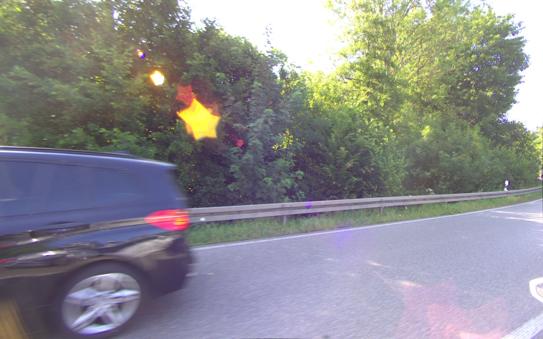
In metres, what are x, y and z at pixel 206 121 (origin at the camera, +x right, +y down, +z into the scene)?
(-2.07, -1.47, 8.61)

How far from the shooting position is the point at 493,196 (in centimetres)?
1420

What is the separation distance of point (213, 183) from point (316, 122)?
865 cm

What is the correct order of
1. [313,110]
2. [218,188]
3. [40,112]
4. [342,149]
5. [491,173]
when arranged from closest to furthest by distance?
[218,188], [40,112], [342,149], [313,110], [491,173]

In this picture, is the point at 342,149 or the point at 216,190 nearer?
the point at 216,190

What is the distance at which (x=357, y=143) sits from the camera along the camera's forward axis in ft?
37.0

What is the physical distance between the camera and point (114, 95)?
6909mm

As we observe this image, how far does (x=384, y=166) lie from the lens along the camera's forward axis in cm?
1103

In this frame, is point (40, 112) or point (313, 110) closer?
point (40, 112)

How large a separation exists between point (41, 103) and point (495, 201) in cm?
1883

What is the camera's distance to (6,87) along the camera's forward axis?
6254 millimetres

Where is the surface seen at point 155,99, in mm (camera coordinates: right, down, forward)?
(-4185, -2448, 9898)

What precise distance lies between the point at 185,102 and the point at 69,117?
3083 millimetres

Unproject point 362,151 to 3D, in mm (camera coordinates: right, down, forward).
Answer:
(3725, -790, 11634)

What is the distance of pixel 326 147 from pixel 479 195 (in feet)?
29.4

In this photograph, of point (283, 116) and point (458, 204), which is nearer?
point (283, 116)

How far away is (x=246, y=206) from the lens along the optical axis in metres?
3.34

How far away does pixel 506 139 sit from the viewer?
28.3 m

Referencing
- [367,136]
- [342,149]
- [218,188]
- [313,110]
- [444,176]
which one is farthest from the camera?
[444,176]

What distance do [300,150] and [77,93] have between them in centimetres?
739

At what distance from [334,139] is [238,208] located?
846 centimetres

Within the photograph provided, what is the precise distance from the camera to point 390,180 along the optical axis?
11.0 metres

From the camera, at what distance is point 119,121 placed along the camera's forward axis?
26.3 feet
